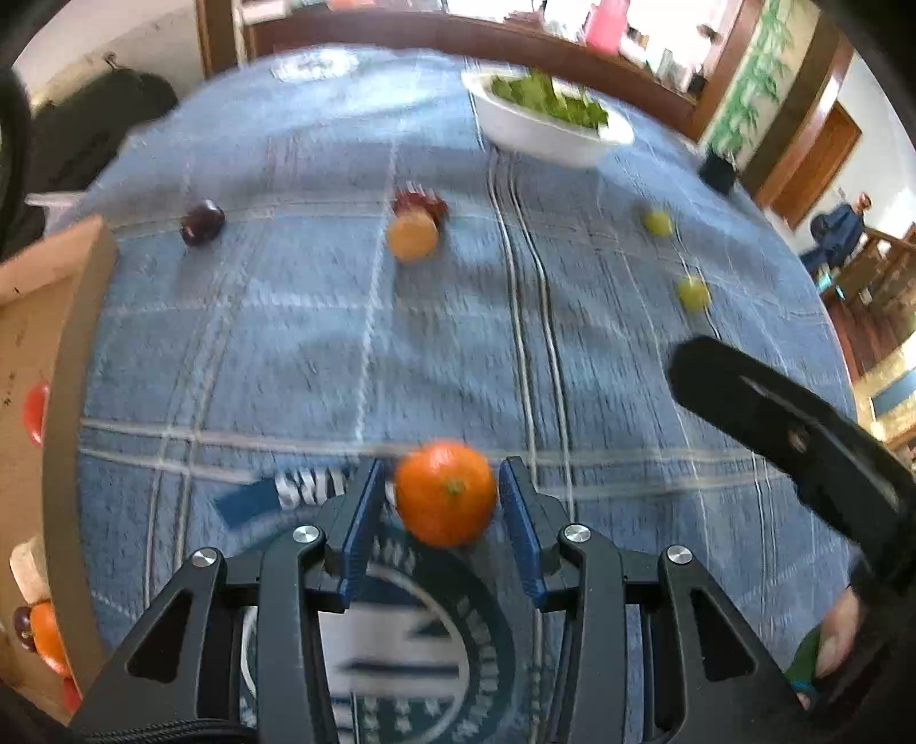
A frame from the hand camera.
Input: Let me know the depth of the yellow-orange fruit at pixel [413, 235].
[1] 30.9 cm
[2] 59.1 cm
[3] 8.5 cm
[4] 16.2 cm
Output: [4]
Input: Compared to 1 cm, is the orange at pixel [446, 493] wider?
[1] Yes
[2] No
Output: [1]
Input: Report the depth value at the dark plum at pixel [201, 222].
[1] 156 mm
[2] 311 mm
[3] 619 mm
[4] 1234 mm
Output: [1]
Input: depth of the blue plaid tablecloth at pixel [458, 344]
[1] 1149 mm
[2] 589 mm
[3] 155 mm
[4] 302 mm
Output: [3]
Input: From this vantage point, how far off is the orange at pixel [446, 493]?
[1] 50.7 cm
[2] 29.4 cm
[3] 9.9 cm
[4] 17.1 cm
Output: [3]
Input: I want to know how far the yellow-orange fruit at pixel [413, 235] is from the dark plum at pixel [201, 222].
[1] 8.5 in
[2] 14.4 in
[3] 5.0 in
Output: [3]
